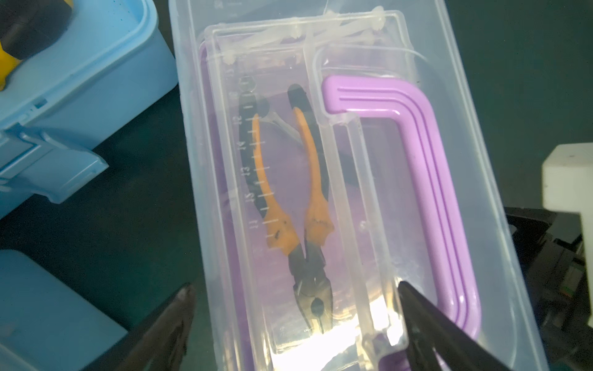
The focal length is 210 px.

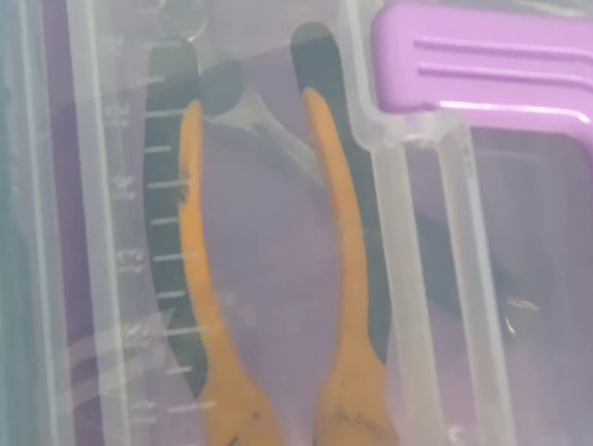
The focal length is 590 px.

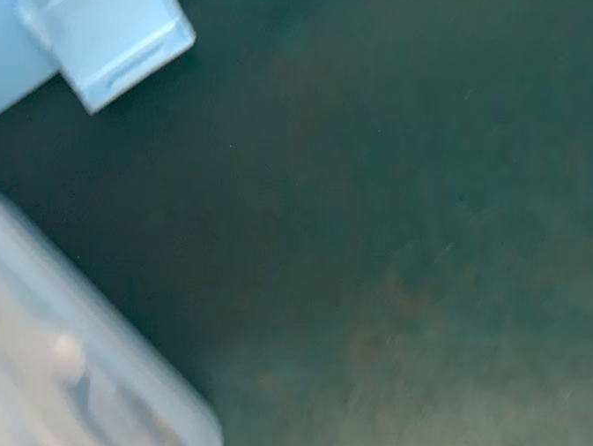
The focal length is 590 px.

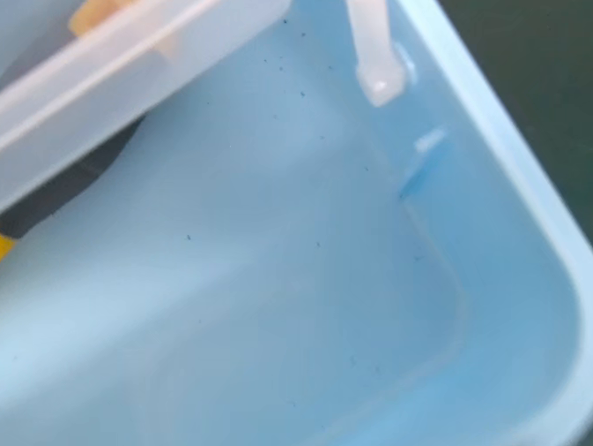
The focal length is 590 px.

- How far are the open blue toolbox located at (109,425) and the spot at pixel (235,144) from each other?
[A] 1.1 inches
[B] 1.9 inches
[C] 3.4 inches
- C
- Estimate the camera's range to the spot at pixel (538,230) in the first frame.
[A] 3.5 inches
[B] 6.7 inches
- B
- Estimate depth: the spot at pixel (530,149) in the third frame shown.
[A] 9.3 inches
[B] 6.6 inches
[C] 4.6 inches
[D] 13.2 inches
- A
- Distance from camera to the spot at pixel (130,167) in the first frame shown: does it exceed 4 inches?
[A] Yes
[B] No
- A
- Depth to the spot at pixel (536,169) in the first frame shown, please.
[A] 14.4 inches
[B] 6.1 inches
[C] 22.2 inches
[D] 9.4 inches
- D
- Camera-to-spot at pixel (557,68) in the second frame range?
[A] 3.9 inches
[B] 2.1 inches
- A
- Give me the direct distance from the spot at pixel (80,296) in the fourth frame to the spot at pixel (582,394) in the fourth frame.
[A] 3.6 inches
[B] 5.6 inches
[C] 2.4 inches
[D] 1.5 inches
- B
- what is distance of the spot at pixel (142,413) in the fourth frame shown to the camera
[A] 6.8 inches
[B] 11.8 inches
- A
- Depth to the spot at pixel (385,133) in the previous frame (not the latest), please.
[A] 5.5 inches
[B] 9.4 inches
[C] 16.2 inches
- B
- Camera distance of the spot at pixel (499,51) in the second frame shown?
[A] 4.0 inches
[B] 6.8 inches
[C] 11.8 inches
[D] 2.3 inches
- A
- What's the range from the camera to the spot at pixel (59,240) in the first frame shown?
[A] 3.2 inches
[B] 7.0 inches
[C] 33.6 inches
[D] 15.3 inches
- B
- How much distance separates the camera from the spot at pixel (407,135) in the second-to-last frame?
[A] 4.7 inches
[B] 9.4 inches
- B
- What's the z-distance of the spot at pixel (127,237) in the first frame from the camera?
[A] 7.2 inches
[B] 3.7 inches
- A
